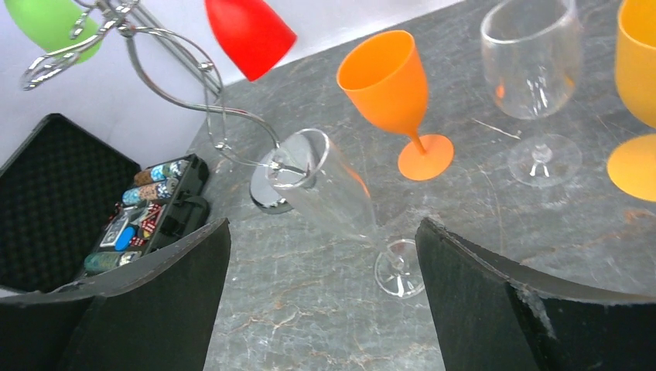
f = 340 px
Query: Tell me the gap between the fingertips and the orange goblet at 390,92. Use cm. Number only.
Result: 20.7
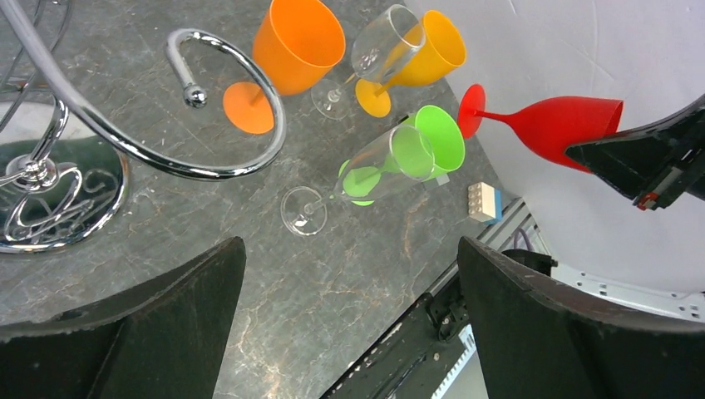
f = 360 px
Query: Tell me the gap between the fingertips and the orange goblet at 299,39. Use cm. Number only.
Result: 32.0
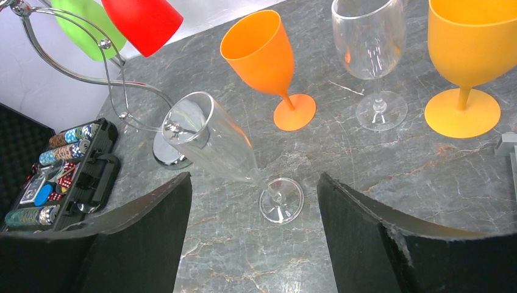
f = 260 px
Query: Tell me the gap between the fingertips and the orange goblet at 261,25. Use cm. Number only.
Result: 26.6
